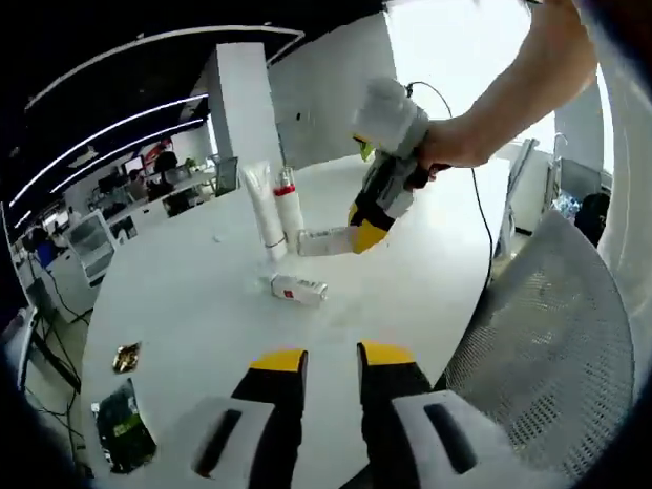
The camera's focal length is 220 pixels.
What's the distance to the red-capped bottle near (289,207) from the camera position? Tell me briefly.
Estimated at 40.5 centimetres.
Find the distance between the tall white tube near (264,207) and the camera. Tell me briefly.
Roughly 37.4 centimetres from the viewpoint.
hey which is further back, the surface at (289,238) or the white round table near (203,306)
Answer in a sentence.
The surface at (289,238) lies farther out.
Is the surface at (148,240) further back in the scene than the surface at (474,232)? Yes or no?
Yes.
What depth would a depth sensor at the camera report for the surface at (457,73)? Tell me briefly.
Close to 144.3 centimetres.
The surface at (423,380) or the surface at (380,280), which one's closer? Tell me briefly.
The surface at (423,380), I think.
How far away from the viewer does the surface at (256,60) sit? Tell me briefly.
Roughly 216.3 centimetres from the viewpoint.
